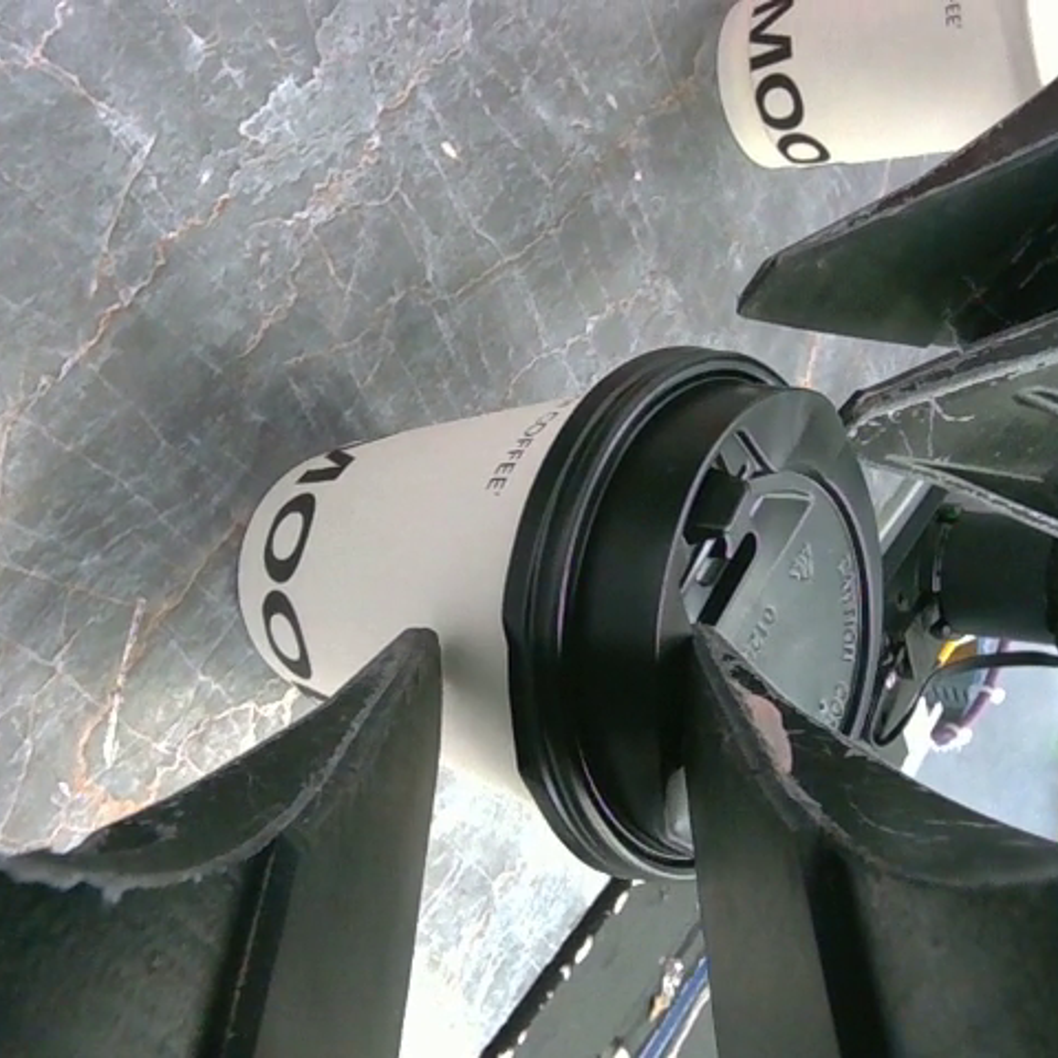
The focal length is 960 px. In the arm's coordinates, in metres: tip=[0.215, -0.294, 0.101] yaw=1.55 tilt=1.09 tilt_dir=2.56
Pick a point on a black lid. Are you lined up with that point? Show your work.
Black lid: at (699, 523)
Where the gripper would land, going straight down: (261, 608)
Gap right in the image ~ 0.007 m
Gap up in the image ~ 0.019 m
Image right, in the arm's axes = (cos(yaw), sin(yaw)) = (cos(1.55), sin(1.55)) = (0.021, 1.000)
Image up, in the arm's axes = (-sin(yaw), cos(yaw)) = (-1.000, 0.021)
Move = gap right * image right + gap up * image up = 0.007 * (0.021, 1.000) + 0.019 * (-1.000, 0.021) = (-0.019, 0.007) m
Goal = tip + move = (0.215, -0.294) + (-0.019, 0.007) = (0.196, -0.287) m
Distance to move = sqrt((-0.019)**2 + 0.007**2) = 0.02025 m
Lined up (within 0.02 m)? 0.02025 >= 0.02, so no
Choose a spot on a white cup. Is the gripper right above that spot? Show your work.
White cup: at (854, 78)
Where the gripper would land, going straight down: (261, 608)
Gap right in the image ~ 0.182 m
Gap up in the image ~ 0.159 m
Image right, in the arm's axes = (cos(yaw), sin(yaw)) = (cos(1.55), sin(1.55)) = (0.021, 1.000)
Image up, in the arm's axes = (-sin(yaw), cos(yaw)) = (-1.000, 0.021)
Move = gap right * image right + gap up * image up = 0.182 * (0.021, 1.000) + 0.159 * (-1.000, 0.021) = (-0.155, 0.185) m
Goal = tip + move = (0.215, -0.294) + (-0.155, 0.185) = (0.060, -0.109) m
Distance to move = sqrt((-0.155)**2 + 0.185**2) = 0.241 m
Lined up (within 0.02 m)? 0.241 >= 0.02, so no
